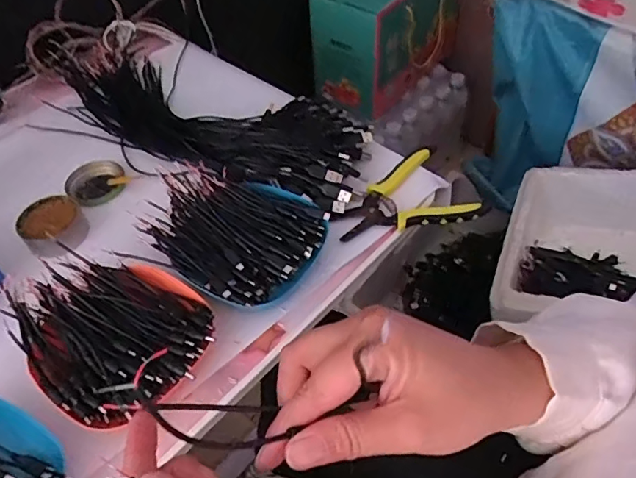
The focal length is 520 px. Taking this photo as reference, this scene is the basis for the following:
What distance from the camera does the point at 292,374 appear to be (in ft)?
0.882

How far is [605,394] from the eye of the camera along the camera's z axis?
282 millimetres

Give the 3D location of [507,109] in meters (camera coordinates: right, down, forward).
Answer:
(0.326, -0.222, 0.894)

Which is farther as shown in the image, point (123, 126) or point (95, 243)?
point (123, 126)

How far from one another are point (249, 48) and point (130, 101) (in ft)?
2.039

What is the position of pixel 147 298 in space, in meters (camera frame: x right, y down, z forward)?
(-0.155, 0.054, 0.471)

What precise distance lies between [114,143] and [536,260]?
57.2cm

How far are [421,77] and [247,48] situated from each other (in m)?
0.423

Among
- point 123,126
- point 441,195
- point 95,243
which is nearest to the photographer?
point 95,243

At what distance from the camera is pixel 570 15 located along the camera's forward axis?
29.85 inches

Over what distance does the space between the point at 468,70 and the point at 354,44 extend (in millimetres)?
370

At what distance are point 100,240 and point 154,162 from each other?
0.143m

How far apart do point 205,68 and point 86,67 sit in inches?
6.56

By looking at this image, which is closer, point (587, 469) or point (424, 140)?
point (587, 469)

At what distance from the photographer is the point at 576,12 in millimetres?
754

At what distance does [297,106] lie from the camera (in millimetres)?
633

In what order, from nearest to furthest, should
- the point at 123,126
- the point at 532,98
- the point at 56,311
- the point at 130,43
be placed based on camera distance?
the point at 56,311 → the point at 123,126 → the point at 130,43 → the point at 532,98

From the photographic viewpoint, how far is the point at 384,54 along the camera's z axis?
102.4 centimetres

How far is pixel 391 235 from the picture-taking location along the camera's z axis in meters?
0.539

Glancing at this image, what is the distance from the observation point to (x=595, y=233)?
0.809 m

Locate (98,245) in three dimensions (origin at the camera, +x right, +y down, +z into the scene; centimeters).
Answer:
(-21.1, 0.6, 50.0)

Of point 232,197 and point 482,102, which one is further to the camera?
point 482,102

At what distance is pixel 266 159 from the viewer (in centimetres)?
58.2
